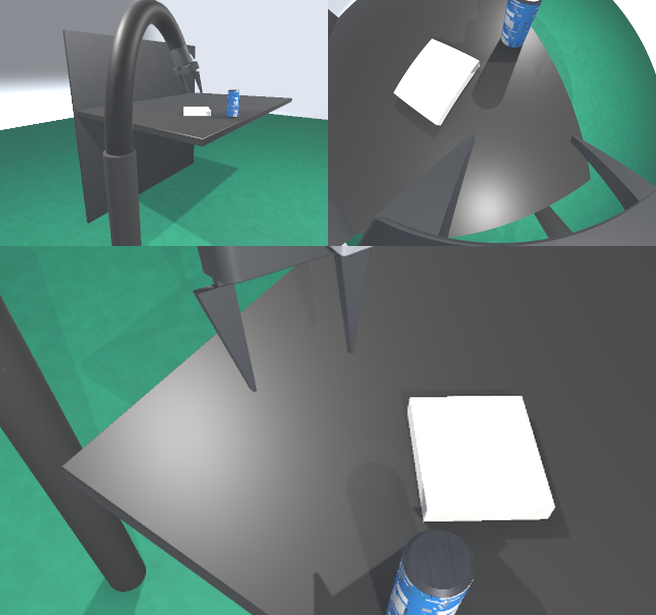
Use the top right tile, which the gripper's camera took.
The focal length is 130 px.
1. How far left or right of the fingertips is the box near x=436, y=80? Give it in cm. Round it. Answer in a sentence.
The left/right displacement of the box near x=436, y=80 relative to the tool tip is 14 centimeters left.
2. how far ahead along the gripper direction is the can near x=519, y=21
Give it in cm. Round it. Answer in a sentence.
To be level with the can near x=519, y=21, the gripper must still advance 11 centimeters.
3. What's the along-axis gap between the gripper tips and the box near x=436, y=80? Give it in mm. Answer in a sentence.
Projected onto the approach axis, the distance from the fingertips to the box near x=436, y=80 comes to 123 millimeters.
